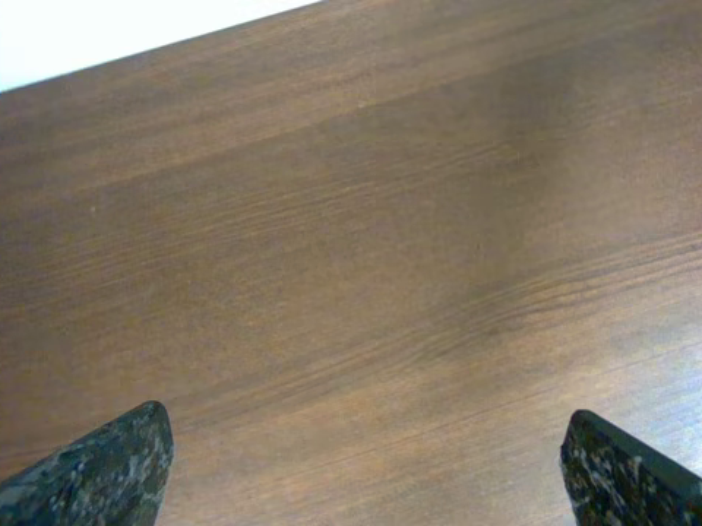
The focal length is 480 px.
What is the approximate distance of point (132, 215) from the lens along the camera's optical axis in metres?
0.508

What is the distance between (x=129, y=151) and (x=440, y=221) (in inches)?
13.51

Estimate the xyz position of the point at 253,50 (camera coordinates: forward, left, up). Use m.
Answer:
(0.543, 0.109, 0.241)

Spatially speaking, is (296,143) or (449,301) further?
(296,143)

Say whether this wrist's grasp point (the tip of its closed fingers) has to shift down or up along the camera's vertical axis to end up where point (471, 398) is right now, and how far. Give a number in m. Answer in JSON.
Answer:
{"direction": "down", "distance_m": 0.094}

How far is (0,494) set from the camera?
0.063 metres

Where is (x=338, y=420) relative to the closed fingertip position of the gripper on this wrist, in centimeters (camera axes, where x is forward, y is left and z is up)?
(35.4, 1.5, -11.4)

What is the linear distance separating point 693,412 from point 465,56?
17.05 inches

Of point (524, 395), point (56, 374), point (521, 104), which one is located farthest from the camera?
point (521, 104)

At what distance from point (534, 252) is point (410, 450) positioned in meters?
0.229

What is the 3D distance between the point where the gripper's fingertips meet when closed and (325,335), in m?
0.375

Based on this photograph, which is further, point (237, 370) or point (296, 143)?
point (296, 143)

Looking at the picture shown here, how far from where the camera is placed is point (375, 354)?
460mm

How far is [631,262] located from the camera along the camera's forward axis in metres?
0.461

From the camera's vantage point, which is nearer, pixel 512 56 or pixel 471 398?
pixel 471 398

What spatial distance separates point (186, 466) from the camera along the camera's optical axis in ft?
1.474

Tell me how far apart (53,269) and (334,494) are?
0.361 m

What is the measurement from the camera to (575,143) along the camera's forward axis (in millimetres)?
493

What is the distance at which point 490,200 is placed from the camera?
1.594ft

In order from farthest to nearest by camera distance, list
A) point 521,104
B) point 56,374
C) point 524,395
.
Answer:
point 521,104
point 56,374
point 524,395

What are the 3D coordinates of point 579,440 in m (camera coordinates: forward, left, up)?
(0.088, -0.044, -0.034)

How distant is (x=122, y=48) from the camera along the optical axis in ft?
1.771

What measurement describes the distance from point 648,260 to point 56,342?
0.598 meters

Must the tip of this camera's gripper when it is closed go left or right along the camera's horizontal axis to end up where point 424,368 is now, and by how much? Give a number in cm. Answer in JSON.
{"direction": "right", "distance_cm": 6.7}

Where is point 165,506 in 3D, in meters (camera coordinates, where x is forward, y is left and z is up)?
(0.443, 0.169, -0.224)

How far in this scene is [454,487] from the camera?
429 millimetres

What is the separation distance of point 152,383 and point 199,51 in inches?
14.40
